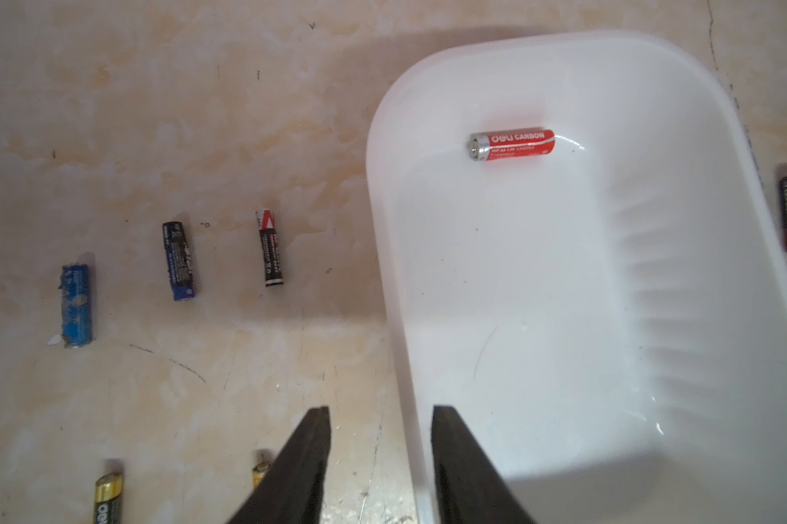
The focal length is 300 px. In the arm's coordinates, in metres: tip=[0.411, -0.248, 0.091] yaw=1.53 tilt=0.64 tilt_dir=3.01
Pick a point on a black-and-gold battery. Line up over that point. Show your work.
Black-and-gold battery: at (108, 485)
Spot straight below the gripper: (370, 370)
Error right in the picture ≈ -0.137 m
Error up in the picture ≈ -0.052 m
Picture right, in the arm's axes = (cos(yaw), sin(yaw)) = (cos(1.53), sin(1.53)) = (0.041, 0.999)
Picture up, in the arm's axes = (-sin(yaw), cos(yaw)) = (-0.999, 0.041)
Move = error right · picture right + error up · picture up = -0.137 · (0.041, 0.999) + (-0.052) · (-0.999, 0.041) = (0.046, -0.139) m
Goal = tip + move = (0.411, -0.248) + (0.046, -0.139) = (0.457, -0.387) m
Length of the move = √(0.046² + (-0.139)²) = 0.146 m
Already lined up (within 0.02 m)? 0.146 ≥ 0.02, so no
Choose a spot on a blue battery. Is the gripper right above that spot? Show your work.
Blue battery: at (76, 272)
Spot straight below the gripper: (370, 370)
Error right in the picture ≈ -0.163 m
Error up in the picture ≈ 0.052 m
Picture right, in the arm's axes = (cos(yaw), sin(yaw)) = (cos(1.53), sin(1.53)) = (0.041, 0.999)
Picture up, in the arm's axes = (-sin(yaw), cos(yaw)) = (-0.999, 0.041)
Move = error right · picture right + error up · picture up = -0.163 · (0.041, 0.999) + 0.052 · (-0.999, 0.041) = (-0.059, -0.161) m
Goal = tip + move = (0.411, -0.248) + (-0.059, -0.161) = (0.352, -0.409) m
Length of the move = √((-0.059)² + (-0.161)²) = 0.171 m
Lined up (within 0.02 m)? 0.171 ≥ 0.02, so no
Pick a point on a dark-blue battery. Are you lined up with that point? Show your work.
Dark-blue battery: at (179, 268)
Spot straight below the gripper: (370, 370)
Error right in the picture ≈ -0.108 m
Error up in the picture ≈ 0.055 m
Picture right, in the arm's axes = (cos(yaw), sin(yaw)) = (cos(1.53), sin(1.53)) = (0.041, 0.999)
Picture up, in the arm's axes = (-sin(yaw), cos(yaw)) = (-0.999, 0.041)
Move = error right · picture right + error up · picture up = -0.108 · (0.041, 0.999) + 0.055 · (-0.999, 0.041) = (-0.059, -0.106) m
Goal = tip + move = (0.411, -0.248) + (-0.059, -0.106) = (0.352, -0.354) m
Length of the move = √((-0.059)² + (-0.106)²) = 0.121 m
Lined up (within 0.02 m)? 0.121 ≥ 0.02, so no
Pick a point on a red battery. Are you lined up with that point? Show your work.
Red battery: at (524, 142)
Spot straight below the gripper: (370, 370)
Error right in the picture ≈ 0.092 m
Error up in the picture ≈ 0.124 m
Picture right, in the arm's axes = (cos(yaw), sin(yaw)) = (cos(1.53), sin(1.53)) = (0.041, 0.999)
Picture up, in the arm's axes = (-sin(yaw), cos(yaw)) = (-0.999, 0.041)
Move = error right · picture right + error up · picture up = 0.092 · (0.041, 0.999) + 0.124 · (-0.999, 0.041) = (-0.120, 0.097) m
Goal = tip + move = (0.411, -0.248) + (-0.120, 0.097) = (0.291, -0.151) m
Length of the move = √((-0.120)² + 0.097²) = 0.154 m
Lined up (within 0.02 m)? 0.154 ≥ 0.02, so no
